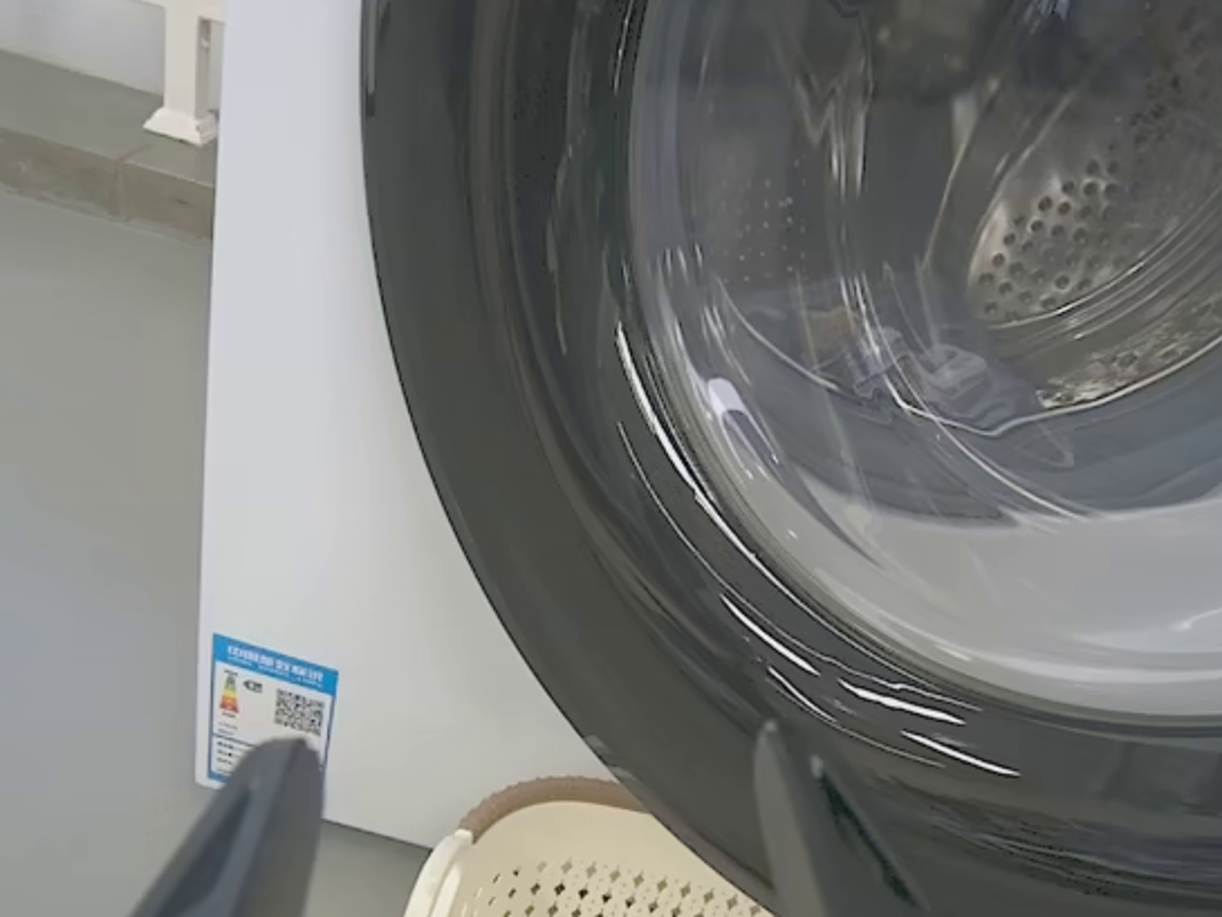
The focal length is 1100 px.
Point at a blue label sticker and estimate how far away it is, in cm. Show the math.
Location: (267, 684)
Edge pixels: (210, 707), (330, 722)
Span in pixels = sqrt((330 - 210)^2 + (722 - 707)^2) = 121 px
Real span ≈ 6.3 cm
Distance from the camera = focal length * real span / span in pixels = 1100 * 6.3 / 121 = 57.3 cm
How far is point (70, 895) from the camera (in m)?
0.553
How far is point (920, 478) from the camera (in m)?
0.449
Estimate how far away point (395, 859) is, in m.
0.616
